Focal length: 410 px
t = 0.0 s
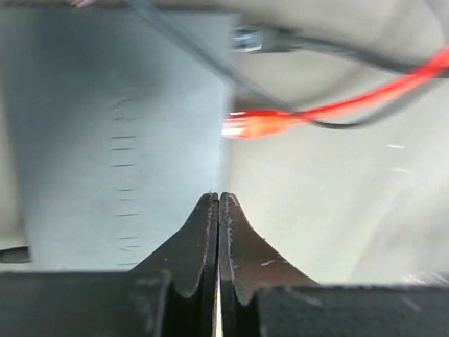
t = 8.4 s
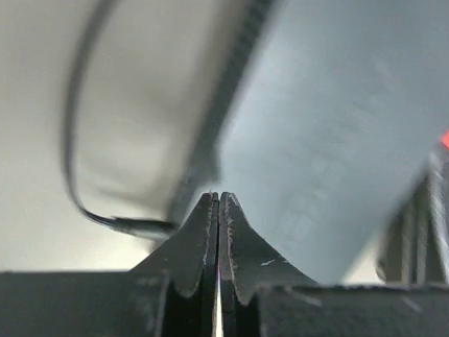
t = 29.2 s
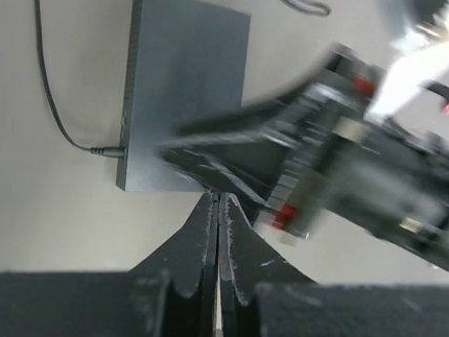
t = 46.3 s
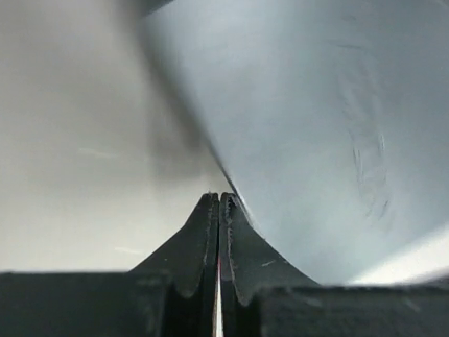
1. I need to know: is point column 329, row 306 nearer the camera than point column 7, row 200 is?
Yes
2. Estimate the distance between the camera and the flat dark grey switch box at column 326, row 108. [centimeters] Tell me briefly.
15.9 cm.
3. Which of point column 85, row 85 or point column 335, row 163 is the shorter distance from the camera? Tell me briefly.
Point column 85, row 85 is in front.
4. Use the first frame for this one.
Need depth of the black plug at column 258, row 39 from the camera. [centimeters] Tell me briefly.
Around 19.4 cm.
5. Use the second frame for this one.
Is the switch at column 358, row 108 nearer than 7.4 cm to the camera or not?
No
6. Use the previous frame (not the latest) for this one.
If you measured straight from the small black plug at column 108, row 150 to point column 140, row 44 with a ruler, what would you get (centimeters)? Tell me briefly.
It's about 8.7 cm.
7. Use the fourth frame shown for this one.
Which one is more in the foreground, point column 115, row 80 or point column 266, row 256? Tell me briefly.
I'd say point column 266, row 256.
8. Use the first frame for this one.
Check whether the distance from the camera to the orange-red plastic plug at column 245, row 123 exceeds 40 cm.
No
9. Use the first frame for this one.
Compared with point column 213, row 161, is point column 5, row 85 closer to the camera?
Yes
